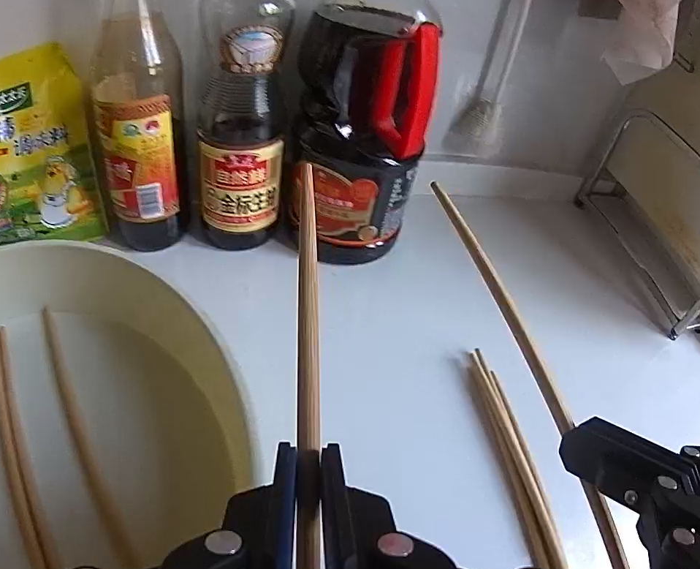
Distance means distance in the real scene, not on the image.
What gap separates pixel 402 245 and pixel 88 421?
0.29 m

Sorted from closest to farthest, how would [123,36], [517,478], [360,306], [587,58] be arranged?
[123,36], [517,478], [360,306], [587,58]

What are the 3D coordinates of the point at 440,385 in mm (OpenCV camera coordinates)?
(65, 70, 307)

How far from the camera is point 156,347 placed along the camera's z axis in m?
0.26

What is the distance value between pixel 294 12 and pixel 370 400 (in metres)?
0.26

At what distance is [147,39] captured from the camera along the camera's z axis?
0.762ft

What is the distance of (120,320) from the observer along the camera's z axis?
10.28 inches

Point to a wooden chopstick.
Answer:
(307,322)

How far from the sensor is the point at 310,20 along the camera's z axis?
0.842ft

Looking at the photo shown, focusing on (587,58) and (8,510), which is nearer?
(8,510)

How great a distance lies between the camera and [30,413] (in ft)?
0.68

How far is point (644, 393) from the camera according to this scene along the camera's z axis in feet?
1.12

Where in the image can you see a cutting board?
(696, 220)

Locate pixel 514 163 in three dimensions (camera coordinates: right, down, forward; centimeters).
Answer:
(18.7, -14.0, 47.4)

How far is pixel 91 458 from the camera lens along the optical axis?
0.20 metres

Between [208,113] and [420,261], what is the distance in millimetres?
214

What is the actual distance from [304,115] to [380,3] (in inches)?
3.86

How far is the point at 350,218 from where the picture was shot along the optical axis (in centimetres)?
33.1

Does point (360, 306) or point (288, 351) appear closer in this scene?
point (288, 351)

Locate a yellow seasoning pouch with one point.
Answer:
[28, 147]
